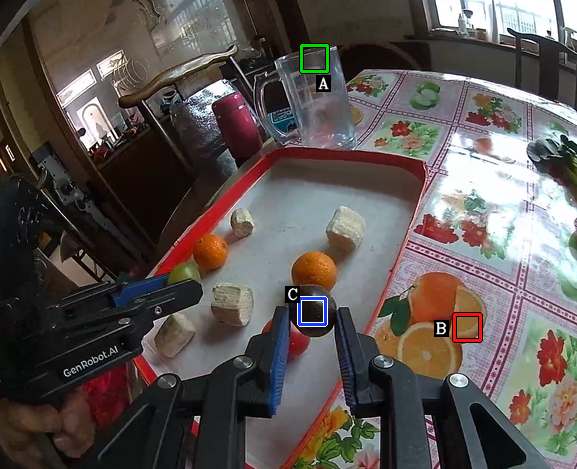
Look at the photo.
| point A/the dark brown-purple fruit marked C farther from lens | point A |
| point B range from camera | 13.4 cm |
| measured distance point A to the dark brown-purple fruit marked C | 27.2 cm |
